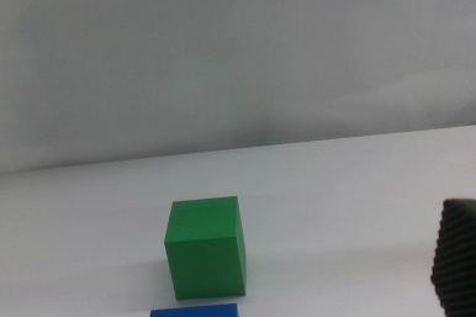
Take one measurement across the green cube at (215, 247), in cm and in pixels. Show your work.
True size ≈ 5.3 cm
Edges: (166, 252), (243, 245)
Apparent size = sqrt((243 - 166)^2 + (252 - 245)^2) = 77 px
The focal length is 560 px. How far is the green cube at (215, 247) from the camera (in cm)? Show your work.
Distance = focal length * true size / apparent size = 560 * 5.3 / 77 = 38.5 cm
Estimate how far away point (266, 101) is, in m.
0.60
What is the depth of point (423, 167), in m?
0.51
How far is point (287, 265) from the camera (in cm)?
41.4
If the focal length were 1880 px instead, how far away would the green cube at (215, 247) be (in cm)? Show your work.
Distance = focal length * true size / apparent size = 1880 * 5.3 / 77 = 129.4 cm
